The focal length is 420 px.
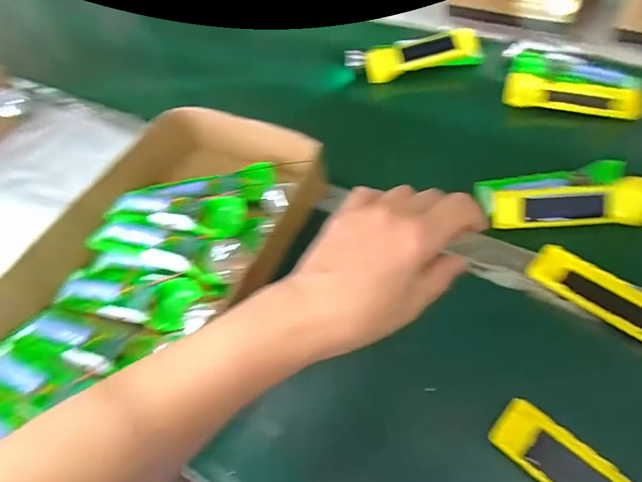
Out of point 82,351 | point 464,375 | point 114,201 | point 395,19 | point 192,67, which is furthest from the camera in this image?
point 192,67

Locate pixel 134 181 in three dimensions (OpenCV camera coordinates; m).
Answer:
(-0.216, -0.069, 0.498)

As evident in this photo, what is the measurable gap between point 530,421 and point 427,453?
0.146 m

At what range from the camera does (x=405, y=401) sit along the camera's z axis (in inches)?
18.34

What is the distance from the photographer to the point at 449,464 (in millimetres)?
425

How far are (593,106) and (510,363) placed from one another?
0.390m

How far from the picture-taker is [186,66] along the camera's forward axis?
3.208ft

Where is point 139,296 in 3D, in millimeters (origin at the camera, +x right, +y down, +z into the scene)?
(-179, 55, 425)

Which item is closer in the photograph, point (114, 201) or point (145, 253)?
point (145, 253)

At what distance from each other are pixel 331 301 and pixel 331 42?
0.873 meters

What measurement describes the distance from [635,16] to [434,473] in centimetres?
69.5

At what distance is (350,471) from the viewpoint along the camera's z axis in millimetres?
460

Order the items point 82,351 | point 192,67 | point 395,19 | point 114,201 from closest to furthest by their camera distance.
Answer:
point 82,351 → point 114,201 → point 395,19 → point 192,67

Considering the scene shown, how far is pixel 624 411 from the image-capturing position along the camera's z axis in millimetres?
337

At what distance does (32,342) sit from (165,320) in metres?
0.141

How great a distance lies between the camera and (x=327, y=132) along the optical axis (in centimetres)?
73.7

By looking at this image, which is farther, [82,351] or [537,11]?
[537,11]

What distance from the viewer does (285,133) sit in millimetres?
476

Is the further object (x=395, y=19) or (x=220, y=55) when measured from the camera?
(x=220, y=55)

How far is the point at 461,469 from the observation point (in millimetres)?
417

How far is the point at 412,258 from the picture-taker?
23.0cm

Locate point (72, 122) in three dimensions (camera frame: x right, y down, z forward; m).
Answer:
(-0.383, -0.184, 0.670)

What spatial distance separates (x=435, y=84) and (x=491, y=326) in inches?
16.23
